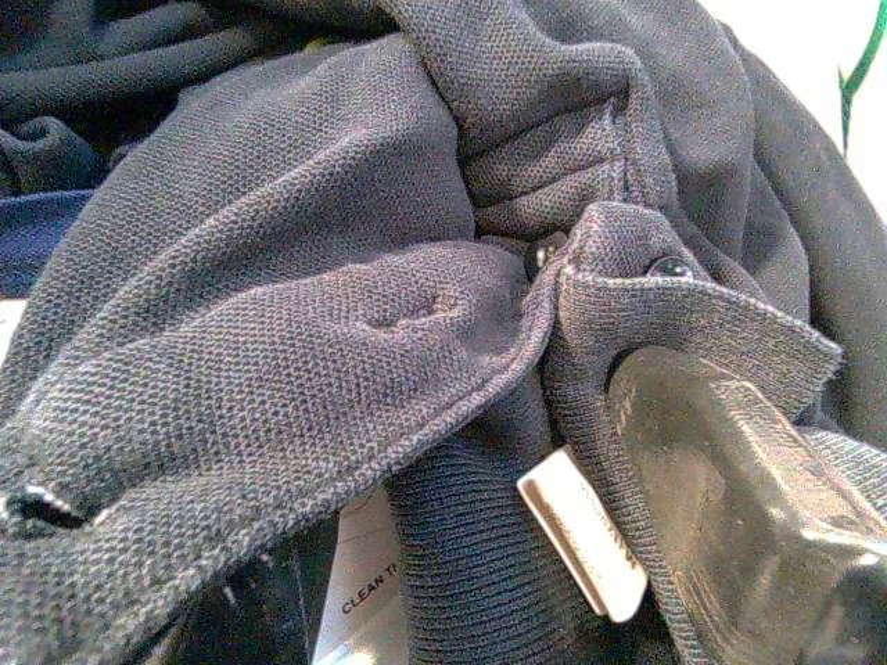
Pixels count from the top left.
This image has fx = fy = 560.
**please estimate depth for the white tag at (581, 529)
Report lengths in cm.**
9.0 cm

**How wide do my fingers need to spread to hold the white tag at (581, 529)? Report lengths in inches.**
0.4 in

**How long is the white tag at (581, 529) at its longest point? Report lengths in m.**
0.026 m

